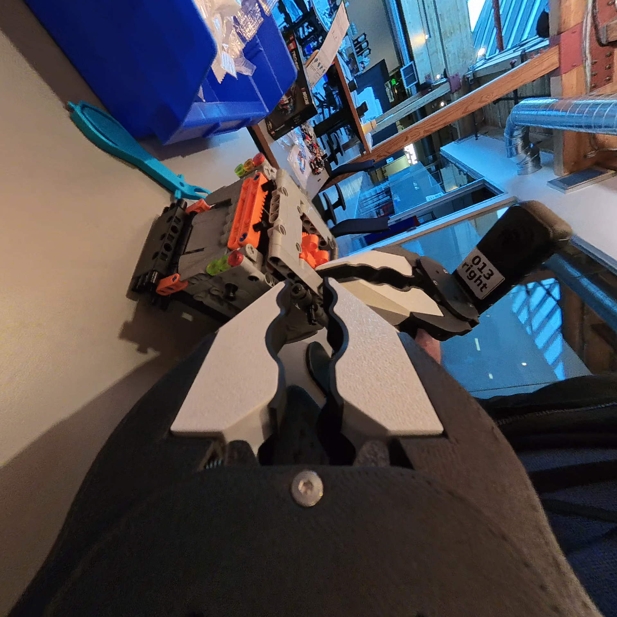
Q1. In three-dimensional space, how far apart are the surface at (104, 37) and the surface at (310, 430)?
A1. My estimate is 34.5 cm.

Q2. Find the distance between the surface at (104, 37) and the camera.
A2. 16.1 cm from the camera.

Q3. In terms of distance from the camera, by what margin does the surface at (571, 91) exceed the surface at (67, 249)?
A3. The gap is 255.5 cm.

Q4. Determine the distance from the surface at (46, 603) to the surface at (67, 249).
A4. My estimate is 16.4 cm.

Q5. Along the viewing direction, how far away is the surface at (600, 221)?
A5. Its depth is about 235.9 cm.

Q6. Of the surface at (46, 603) and the surface at (310, 430), which one is farther from the camera?
A6. I'd go with the surface at (310, 430).

Q7. Give me the depth of the surface at (252, 127).
A7. Approximately 130.6 cm.

